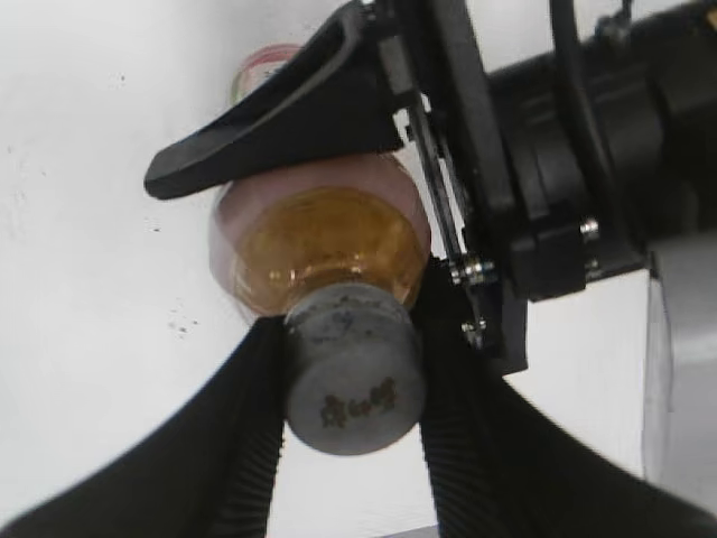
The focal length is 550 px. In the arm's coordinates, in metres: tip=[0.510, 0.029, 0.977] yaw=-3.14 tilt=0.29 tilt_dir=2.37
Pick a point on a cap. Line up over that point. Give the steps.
Cap: pixel (356, 387)
Where the gripper would land: (355, 363)
Error right in the image ≈ -0.004 m
Error up in the image ≈ 0.011 m (measured in the arm's xy plane; from this camera angle, the point appears below the landing spot)
Image right, in the arm's axes = (cos(yaw), sin(yaw)) = (cos(-3.14), sin(-3.14)) = (-1.000, -0.002)
Image up, in the arm's axes = (-sin(yaw), cos(yaw)) = (0.002, -1.000)
Move = error right × image right + error up × image up = -0.004 × (-1.000, -0.002) + 0.011 × (0.002, -1.000) = (0.004, -0.011) m
New position = tip + move = (0.510, 0.029) + (0.004, -0.011) = (0.514, 0.018) m
Distance to move = √(0.004² + (-0.011)²) = 0.012 m
Lined up already (within 0.02 m)? 0.012 < 0.02, so yes
